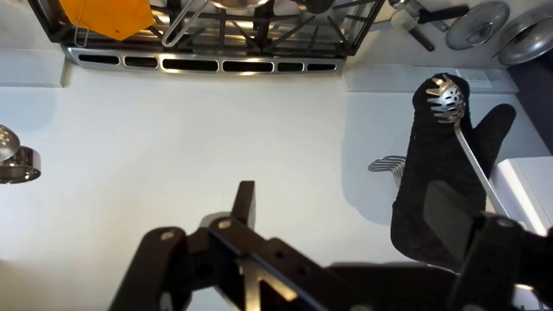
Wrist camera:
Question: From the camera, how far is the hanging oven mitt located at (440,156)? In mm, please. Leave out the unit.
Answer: 569

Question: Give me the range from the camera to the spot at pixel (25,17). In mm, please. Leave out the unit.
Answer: 708

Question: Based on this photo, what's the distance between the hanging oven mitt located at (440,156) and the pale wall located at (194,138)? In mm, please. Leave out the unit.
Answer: 529

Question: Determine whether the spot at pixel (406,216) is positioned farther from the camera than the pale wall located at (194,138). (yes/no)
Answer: no

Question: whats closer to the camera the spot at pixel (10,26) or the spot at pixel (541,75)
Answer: spot at pixel (10,26)

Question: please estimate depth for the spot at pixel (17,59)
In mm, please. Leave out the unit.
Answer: 757

